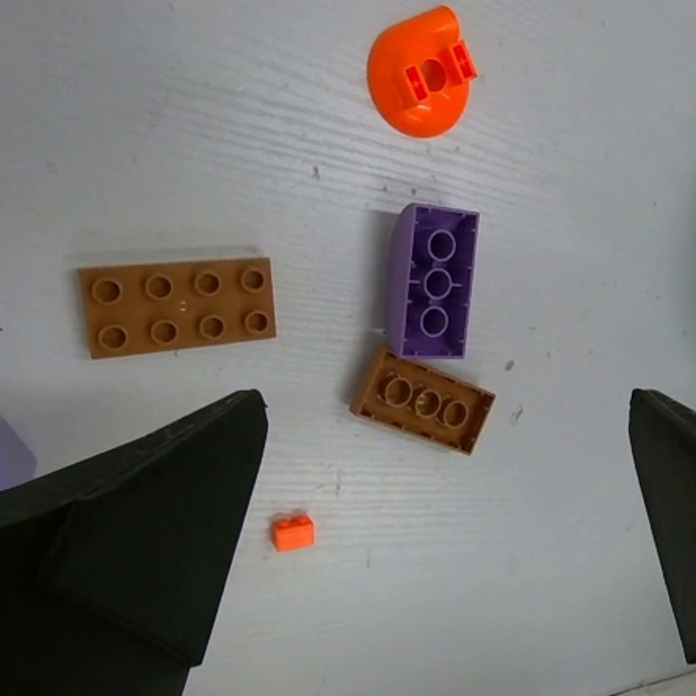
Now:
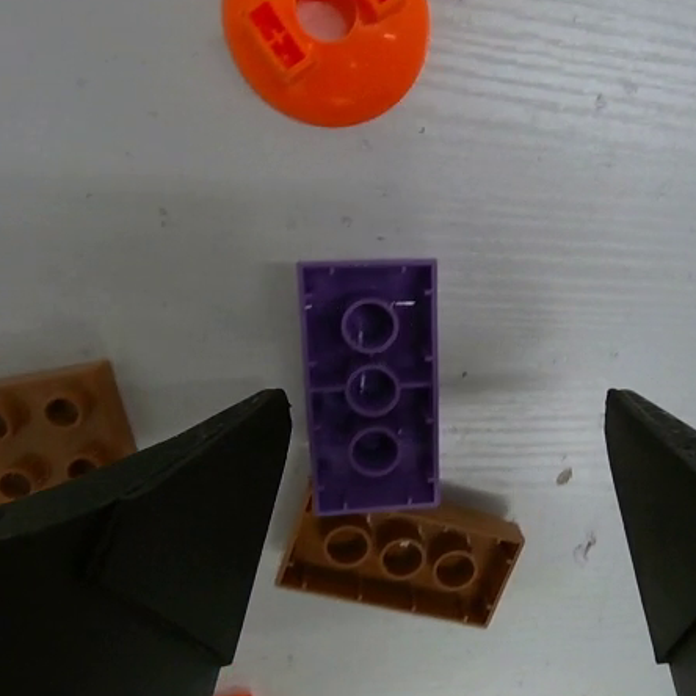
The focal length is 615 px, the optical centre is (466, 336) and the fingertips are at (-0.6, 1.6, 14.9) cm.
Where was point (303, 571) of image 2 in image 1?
[372, 407]
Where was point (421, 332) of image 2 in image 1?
[465, 252]
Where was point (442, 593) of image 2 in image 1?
[447, 429]
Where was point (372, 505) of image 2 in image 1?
[428, 355]
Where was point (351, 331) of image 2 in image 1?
[432, 247]
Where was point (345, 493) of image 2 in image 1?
[416, 345]
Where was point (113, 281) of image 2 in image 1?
[279, 206]
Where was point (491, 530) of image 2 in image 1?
[479, 386]
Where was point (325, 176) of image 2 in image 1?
[406, 164]
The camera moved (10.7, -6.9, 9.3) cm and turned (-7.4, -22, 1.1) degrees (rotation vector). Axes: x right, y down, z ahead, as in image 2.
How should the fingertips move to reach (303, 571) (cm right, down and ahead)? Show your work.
Match in image 1: (372, 407)
Lens distortion: small
Without the rotation = (372, 407) rotated by (7.4, 22, -1.1) degrees = (612, 326)
Parallax in x = 612 - 303 = 309 px
Pixels from centre = 612 - 466 = 146 px
Depth = (focal length * move right - pixels from centre * move ahead) / parallax = (615 * 10.7 - 146 * 9.3) / 309 = (6580.5 - 1357.8) / 309 = 5222.7 / 309 = 16.9 cm
Right of the camera = (x - centre x) * depth / focal length = (303 - 466) * 16.9 / 615 = -4.5 cm
Down from the camera = (y - centre y) * depth / focal length = (571 - 336) * 16.9 / 615 = 6.5 cm
From the fingertips = (right, down, depth) - fingertips = (-4.5, 6.5, 16.9) - (-0.6, 1.6, 14.9) = (-3.9, 4.9, 2.0) cm
Would the fingertips close on that exact spot? no
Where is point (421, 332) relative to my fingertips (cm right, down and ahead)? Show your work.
Match in image 1: (465, 252)
Lens distortion: small
Without the rotation = (465, 252) rotated by (7.4, 22, -1.1) degrees = (715, 156)
Parallax in x = 715 - 421 = 294 px
Pixels from centre = 715 - 466 = 249 px
Depth = (focal length * move right - pixels from centre * move ahead) / parallax = (615 * 10.7 - 249 * 9.3) / 294 = (6580.5 - 2315.7) / 294 = 4264.8 / 294 = 14.5 cm
Right of the camera = (x - centre x) * depth / focal length = (421 - 466) * 14.5 / 615 = -1.1 cm
Down from the camera = (y - centre y) * depth / focal length = (332 - 336) * 14.5 / 615 = -0.1 cm
From the fingertips = (right, down, depth) - fingertips = (-1.1, -0.1, 14.5) - (-0.6, 1.6, 14.9) = (-0.5, -1.7, -0.4) cm
Would the fingertips close on that exact spot? maybe
